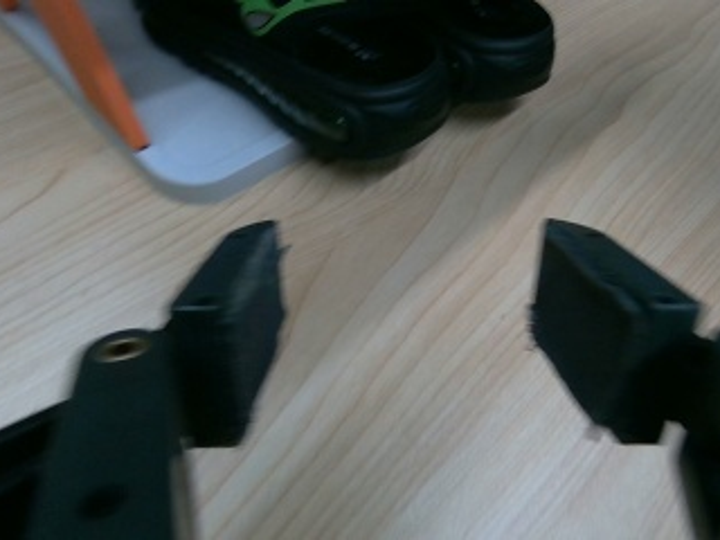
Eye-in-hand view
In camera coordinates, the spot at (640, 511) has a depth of 6.3 in.
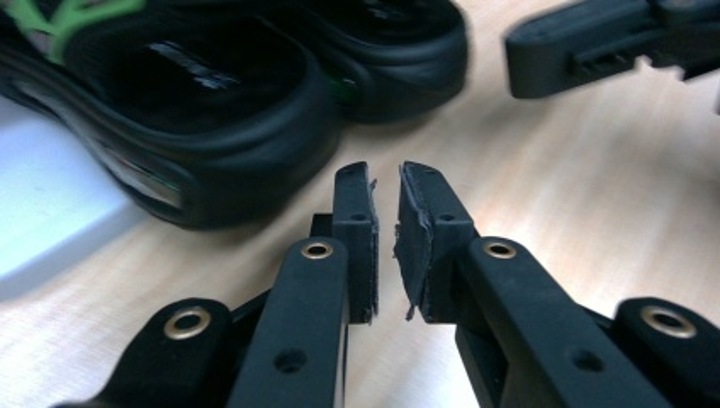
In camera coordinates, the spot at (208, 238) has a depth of 5.1 in.
